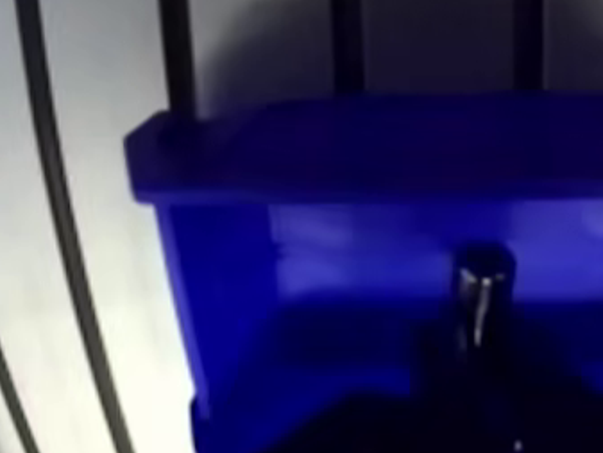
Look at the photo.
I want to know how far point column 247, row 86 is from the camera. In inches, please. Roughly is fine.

8in or so.

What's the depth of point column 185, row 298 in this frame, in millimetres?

Roughly 188mm from the viewpoint.

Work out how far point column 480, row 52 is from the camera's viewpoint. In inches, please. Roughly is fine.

About 7in.

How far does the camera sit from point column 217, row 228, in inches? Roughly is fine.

It's about 7in away.

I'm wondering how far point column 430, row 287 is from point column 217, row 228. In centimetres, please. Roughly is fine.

That's roughly 7cm.

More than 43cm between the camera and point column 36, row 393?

No.

